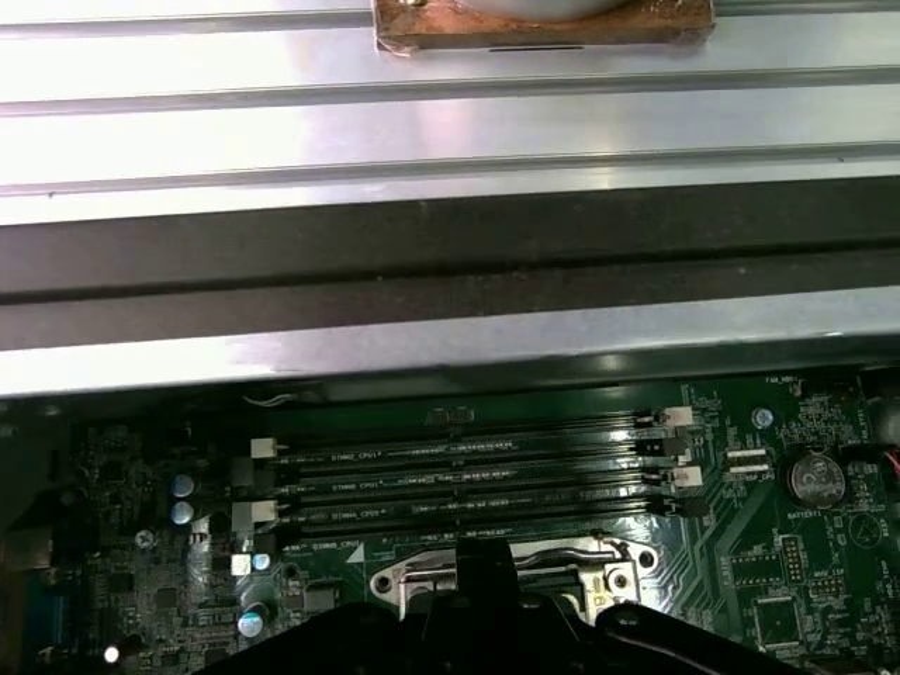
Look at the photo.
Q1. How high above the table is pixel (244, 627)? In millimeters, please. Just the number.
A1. 37

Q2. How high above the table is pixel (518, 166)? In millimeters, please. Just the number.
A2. 0

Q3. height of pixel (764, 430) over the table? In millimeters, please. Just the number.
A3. 26

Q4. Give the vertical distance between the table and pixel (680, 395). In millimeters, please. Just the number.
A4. 26

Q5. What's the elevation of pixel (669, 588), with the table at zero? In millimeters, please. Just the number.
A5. 29

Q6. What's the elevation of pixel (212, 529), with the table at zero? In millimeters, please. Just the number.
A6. 29

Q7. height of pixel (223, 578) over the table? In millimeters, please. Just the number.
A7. 29

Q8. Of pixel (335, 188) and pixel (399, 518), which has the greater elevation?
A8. pixel (399, 518)

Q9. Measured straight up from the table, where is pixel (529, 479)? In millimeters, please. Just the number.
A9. 29

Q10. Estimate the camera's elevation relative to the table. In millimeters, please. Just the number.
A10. 234

